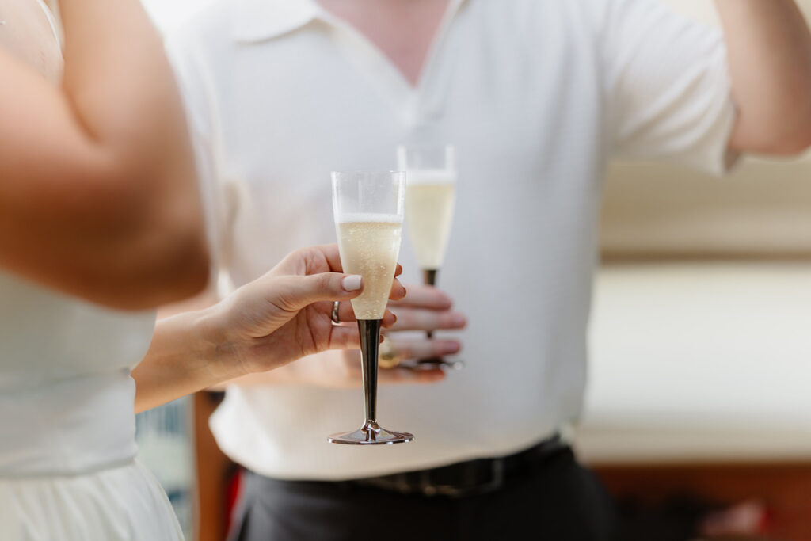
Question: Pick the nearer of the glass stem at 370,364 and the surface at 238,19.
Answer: the glass stem at 370,364

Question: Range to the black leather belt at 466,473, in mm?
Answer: 1447 millimeters

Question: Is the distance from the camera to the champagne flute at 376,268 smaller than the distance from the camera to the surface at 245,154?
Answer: yes

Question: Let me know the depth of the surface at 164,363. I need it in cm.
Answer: 97.6 centimeters

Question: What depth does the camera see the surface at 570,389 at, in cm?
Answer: 149.8 centimeters

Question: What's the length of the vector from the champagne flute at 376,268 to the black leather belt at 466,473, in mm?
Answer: 582 millimeters

